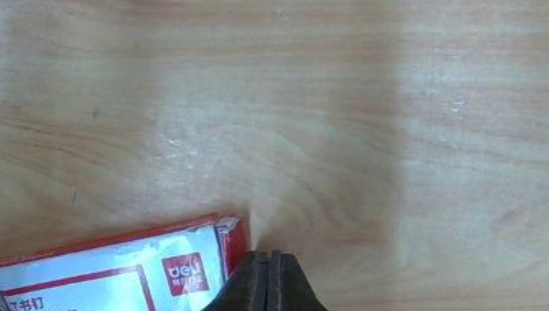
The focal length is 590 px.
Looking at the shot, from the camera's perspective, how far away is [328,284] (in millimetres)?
149

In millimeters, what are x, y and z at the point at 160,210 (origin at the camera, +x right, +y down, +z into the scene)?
(-30, 15, 151)

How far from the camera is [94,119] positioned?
148 millimetres

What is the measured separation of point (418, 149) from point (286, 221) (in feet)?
0.121

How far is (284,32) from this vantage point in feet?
0.453

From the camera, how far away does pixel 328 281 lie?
0.490 feet

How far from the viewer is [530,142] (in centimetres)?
13.6

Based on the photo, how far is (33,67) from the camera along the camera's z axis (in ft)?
0.483

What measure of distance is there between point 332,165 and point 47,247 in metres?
0.081

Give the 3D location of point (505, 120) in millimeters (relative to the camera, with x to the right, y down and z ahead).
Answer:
(53, -8, 136)

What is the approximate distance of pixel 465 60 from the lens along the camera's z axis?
13.4cm

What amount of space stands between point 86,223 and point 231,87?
0.176 feet

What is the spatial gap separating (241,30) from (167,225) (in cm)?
5.2

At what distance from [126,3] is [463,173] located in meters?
0.090

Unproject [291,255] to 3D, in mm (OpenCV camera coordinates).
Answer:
(4, 25, 143)

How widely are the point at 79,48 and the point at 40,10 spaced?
0.013m

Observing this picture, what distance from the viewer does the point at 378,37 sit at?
0.136m

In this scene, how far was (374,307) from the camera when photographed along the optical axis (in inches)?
5.87
